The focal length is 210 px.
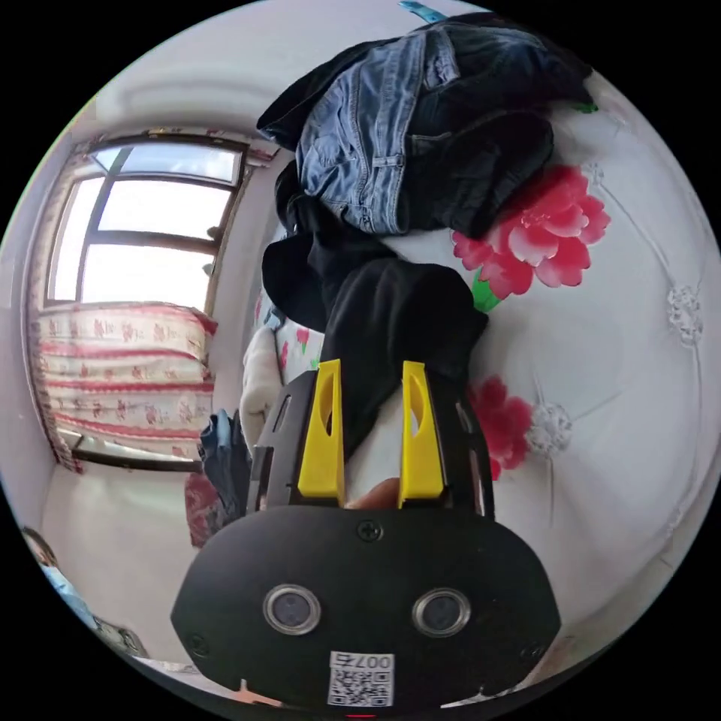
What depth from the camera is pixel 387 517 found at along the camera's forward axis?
47mm
